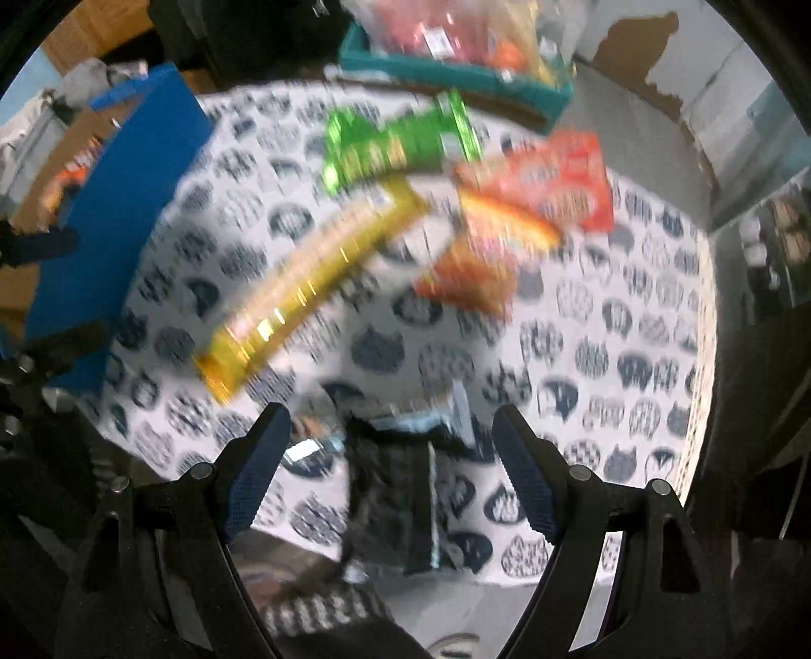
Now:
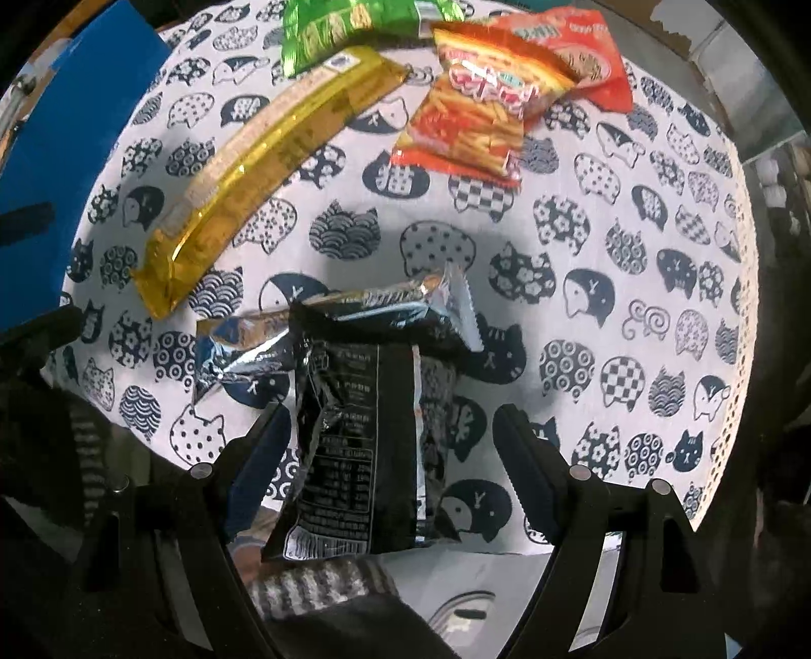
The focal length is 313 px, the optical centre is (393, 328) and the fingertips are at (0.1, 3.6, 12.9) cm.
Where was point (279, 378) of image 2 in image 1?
[327, 460]
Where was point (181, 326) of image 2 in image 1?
[241, 411]
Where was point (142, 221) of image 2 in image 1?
[199, 312]
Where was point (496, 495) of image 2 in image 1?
[481, 541]
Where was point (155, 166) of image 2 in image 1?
[210, 262]
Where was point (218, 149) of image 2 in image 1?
[273, 265]
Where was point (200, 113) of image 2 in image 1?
[250, 216]
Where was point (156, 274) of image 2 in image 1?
[221, 366]
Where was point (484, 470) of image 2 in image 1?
[473, 524]
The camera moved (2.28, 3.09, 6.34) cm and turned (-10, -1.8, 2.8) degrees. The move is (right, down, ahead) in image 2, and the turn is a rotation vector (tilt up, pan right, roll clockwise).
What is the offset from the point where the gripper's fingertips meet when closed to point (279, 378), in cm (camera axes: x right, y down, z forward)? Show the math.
Same point in image 1: (327, 460)
Lens distortion: small
Without the rotation = (327, 460) rotated by (10, 1.8, -2.8) degrees = (345, 402)
Parallax in x = 345 - 279 = 66 px
Pixels from centre = 345 - 393 = -48 px
Depth = (focal length · move right - pixels from centre · move ahead) / parallax = (313 · 2.28 - (-48) · 6.34) / 66 = (713.64 - (-304.32)) / 66 = 1017.96 / 66 = 15.4 cm
Right of the camera ≈ -6.0 cm
Down from the camera ≈ 2.7 cm
From the fingertips = (right, down, depth) - fingertips = (-6.0, 2.7, 15.4) - (0.1, 3.6, 12.9) = (-6.1, -0.9, 2.5) cm
Is that point where the fingertips would close? no
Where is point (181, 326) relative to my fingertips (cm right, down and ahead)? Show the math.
Same point in image 1: (241, 411)
Lens distortion: too large to triangulate
Depth ≈ 15.9 cm
Right of the camera ≈ -12.9 cm
Down from the camera ≈ -0.1 cm
From the fingertips = (right, down, depth) - fingertips = (-12.9, -0.1, 15.9) - (0.1, 3.6, 12.9) = (-13.0, -3.7, 3.0) cm
Is that point where the fingertips would close? no
